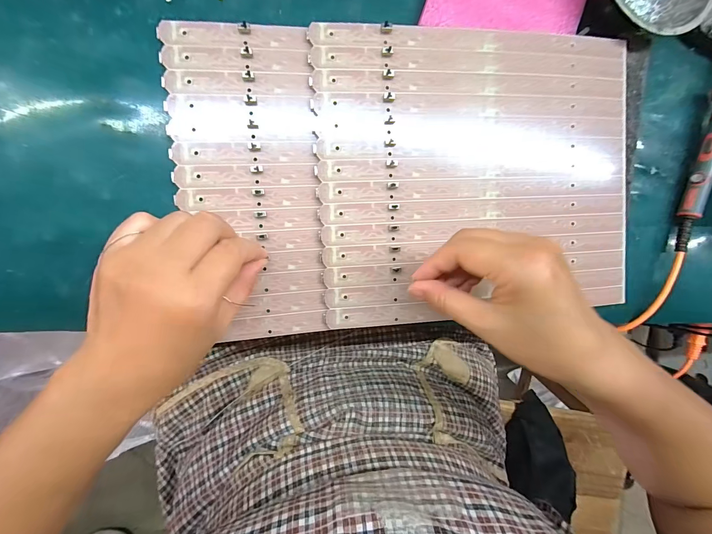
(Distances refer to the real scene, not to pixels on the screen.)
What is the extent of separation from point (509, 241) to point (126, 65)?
0.293 m

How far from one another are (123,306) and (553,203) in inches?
13.13

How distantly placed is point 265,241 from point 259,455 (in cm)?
19.5

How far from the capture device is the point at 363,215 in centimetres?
26.2

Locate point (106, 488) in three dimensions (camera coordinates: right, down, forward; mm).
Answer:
(-833, 742, 1068)

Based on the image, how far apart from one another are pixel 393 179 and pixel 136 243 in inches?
7.32

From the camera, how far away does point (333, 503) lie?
0.207 m

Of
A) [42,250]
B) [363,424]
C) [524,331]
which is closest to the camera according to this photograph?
[524,331]

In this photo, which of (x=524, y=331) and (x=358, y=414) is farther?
(x=358, y=414)

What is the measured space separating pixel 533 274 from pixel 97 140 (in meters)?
0.308

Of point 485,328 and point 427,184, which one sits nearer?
point 485,328

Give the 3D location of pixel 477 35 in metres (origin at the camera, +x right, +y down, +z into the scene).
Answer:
(0.100, -0.192, 0.264)

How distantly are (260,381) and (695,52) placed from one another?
22.98 inches

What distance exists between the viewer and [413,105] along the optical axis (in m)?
0.260

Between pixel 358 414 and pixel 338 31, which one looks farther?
pixel 358 414

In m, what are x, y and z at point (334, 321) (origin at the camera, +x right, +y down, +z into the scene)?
(-0.018, 0.045, 0.267)

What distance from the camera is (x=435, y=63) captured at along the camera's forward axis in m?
0.260

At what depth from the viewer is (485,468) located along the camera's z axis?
330 mm

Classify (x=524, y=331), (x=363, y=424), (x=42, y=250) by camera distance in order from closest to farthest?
(x=524, y=331), (x=42, y=250), (x=363, y=424)

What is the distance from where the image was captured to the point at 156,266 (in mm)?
180

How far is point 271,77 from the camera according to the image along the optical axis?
247 mm

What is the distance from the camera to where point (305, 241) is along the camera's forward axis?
0.858ft

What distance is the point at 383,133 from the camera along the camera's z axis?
0.848ft
